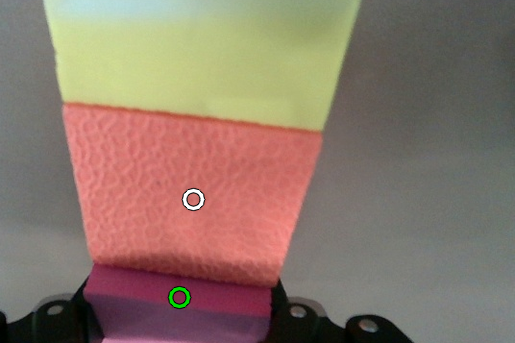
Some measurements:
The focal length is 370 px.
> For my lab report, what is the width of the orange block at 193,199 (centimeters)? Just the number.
6.4
